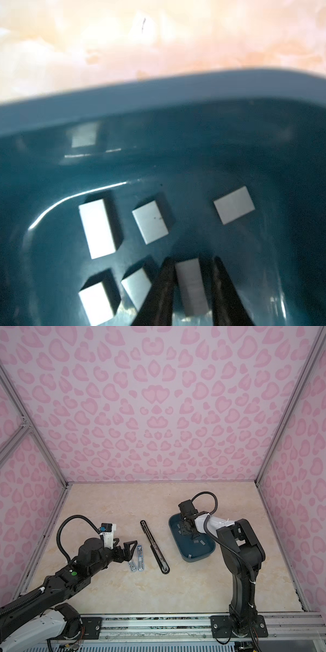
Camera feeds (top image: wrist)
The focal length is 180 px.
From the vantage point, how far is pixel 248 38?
0.096 meters

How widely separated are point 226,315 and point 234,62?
10.9cm

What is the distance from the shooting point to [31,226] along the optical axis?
3.94 inches

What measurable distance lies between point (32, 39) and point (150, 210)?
10.4 cm

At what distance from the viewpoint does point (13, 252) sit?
0.098m

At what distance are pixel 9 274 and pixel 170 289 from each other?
7.7 centimetres

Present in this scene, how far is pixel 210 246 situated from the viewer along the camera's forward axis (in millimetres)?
92

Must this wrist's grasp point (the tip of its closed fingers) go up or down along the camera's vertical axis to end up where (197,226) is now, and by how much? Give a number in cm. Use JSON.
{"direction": "up", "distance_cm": 2.0}

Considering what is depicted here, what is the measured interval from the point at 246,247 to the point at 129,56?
0.115 metres

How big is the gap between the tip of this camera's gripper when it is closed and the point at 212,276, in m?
0.013

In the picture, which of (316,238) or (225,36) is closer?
(316,238)

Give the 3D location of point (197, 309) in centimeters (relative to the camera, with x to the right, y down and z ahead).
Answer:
(1.8, 7.0, 9.1)

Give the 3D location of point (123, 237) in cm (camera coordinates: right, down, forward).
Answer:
(-1.9, 3.5, 9.8)

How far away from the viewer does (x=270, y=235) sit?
0.287 ft

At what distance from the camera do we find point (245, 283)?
91 mm

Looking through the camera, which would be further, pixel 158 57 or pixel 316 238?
pixel 158 57

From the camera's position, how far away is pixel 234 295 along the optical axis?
64mm

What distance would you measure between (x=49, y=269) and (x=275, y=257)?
116 mm

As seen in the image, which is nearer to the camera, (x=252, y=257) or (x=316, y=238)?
(x=316, y=238)

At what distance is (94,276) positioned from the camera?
0.100 meters

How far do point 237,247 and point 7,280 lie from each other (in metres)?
0.110

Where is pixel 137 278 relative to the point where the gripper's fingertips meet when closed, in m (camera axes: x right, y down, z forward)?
(-0.026, 0.004, 0.002)

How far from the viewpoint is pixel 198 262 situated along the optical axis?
0.092 metres

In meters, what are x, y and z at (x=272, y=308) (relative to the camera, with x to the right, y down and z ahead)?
(0.058, 0.073, 0.089)

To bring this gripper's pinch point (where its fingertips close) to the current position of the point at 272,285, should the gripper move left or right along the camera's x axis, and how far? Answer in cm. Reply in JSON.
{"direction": "right", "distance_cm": 4.4}
